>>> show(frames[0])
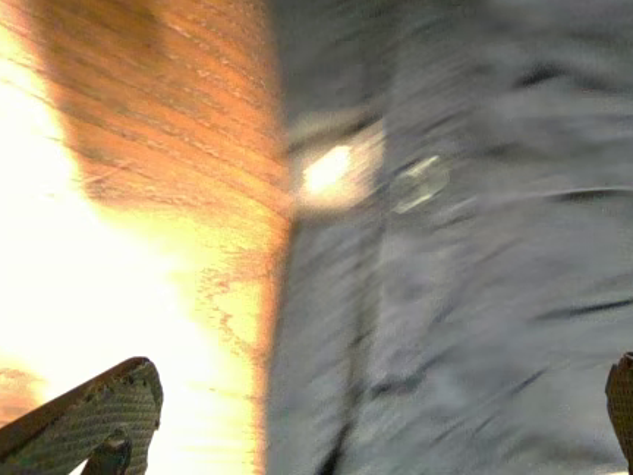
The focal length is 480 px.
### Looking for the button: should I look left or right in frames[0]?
right

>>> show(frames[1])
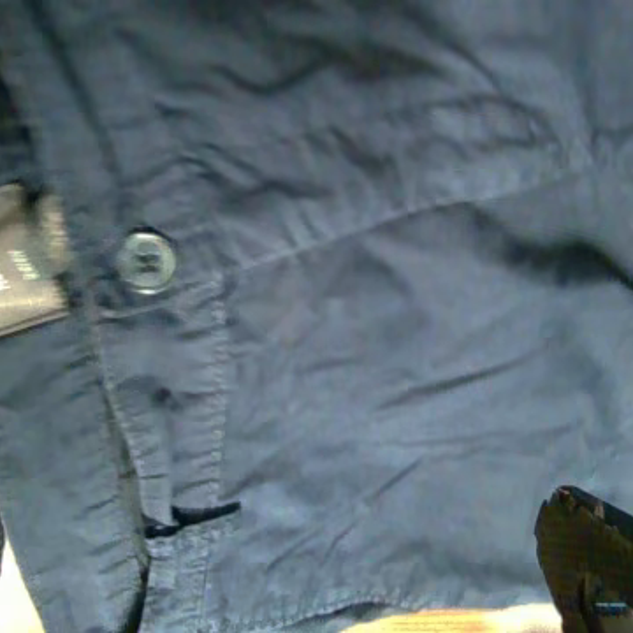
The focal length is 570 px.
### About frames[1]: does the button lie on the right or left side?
left

